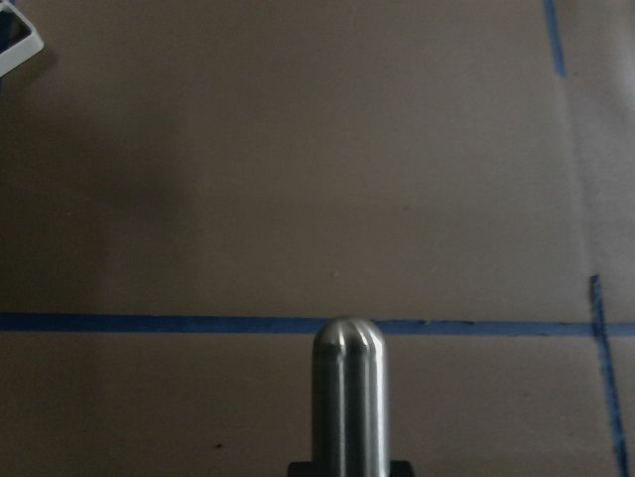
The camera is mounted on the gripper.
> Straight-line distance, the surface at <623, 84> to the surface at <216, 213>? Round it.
Roughly 14 inches.
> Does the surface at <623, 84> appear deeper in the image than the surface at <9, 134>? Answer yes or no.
Yes.
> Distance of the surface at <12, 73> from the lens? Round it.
Roughly 11 inches.
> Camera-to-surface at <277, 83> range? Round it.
Roughly 12 inches.
